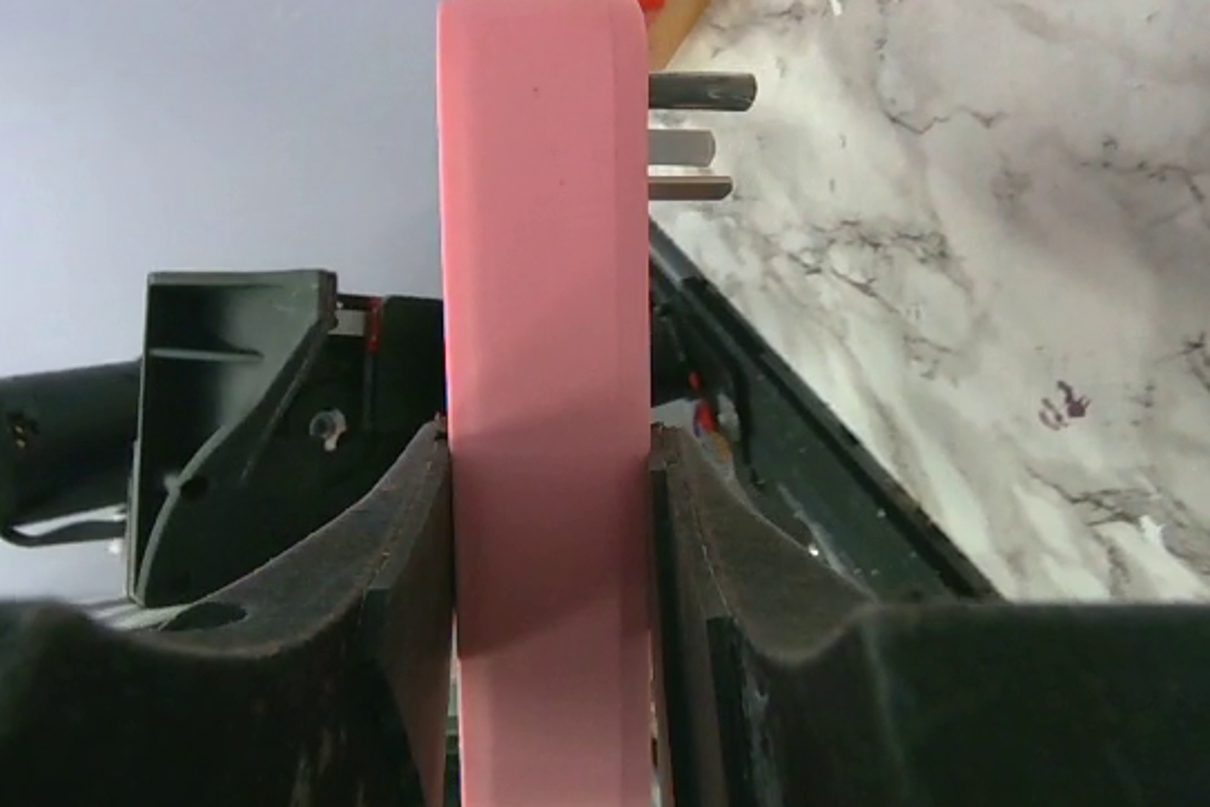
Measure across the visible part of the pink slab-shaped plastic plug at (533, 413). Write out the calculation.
Real size ≈ 2.9 cm
Endpoints: (449, 414), (649, 412)
Apparent size = √((649 − 449)² + (414 − 412)²) = 200 px
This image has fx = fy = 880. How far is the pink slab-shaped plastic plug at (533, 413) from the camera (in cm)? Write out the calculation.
Distance from the camera = focal length × real size / apparent size = 880 × 2.9 / 200 = 12.8 cm
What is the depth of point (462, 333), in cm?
12.6
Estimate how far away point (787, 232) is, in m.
0.36
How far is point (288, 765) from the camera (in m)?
0.06
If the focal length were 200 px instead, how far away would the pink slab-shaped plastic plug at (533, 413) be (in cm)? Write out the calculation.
Distance from the camera = focal length × real size / apparent size = 200 × 2.9 / 200 = 2.9 cm
